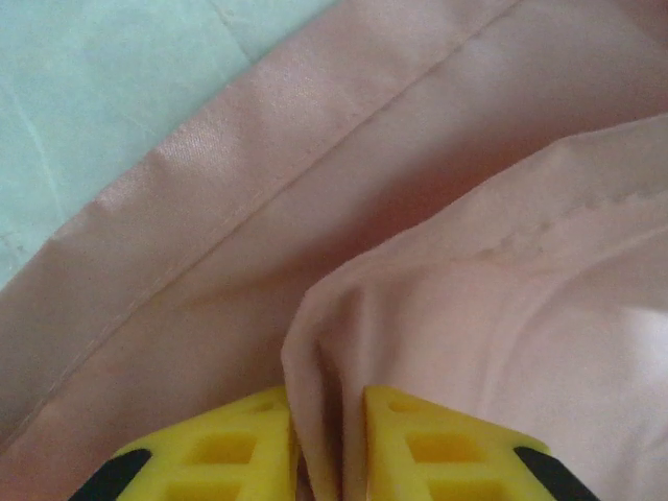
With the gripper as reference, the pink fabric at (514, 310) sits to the right.
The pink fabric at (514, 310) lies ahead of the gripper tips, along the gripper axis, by 0.031 m.
